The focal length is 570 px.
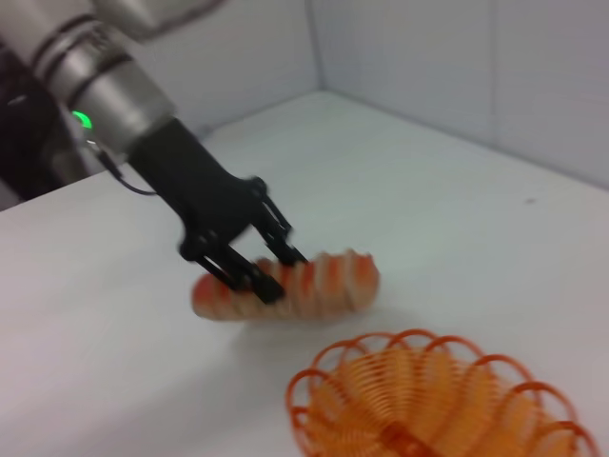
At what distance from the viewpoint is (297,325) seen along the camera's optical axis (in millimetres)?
472

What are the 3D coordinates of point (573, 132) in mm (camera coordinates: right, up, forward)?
(247, 91, 548)

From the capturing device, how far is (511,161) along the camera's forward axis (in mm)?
621

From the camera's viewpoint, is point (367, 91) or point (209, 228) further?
point (367, 91)

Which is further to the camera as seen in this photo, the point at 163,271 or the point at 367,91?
the point at 367,91

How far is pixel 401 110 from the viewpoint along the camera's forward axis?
2.628 ft

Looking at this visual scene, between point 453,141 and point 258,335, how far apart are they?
36.6 centimetres

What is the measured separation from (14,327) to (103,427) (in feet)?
0.680

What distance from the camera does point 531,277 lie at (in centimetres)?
45.4

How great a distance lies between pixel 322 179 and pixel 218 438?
1.219ft

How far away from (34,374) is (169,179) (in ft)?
0.833

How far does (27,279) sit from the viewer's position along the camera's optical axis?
0.655m

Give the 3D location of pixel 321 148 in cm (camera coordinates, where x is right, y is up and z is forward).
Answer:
(1.4, 11.0, 77.6)

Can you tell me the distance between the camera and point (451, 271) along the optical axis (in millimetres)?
484

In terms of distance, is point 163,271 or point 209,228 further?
point 163,271

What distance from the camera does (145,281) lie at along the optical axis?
1.938ft

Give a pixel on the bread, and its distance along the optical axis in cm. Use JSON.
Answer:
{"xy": [328, 281], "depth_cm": 41.5}

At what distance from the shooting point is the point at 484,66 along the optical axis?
614 millimetres
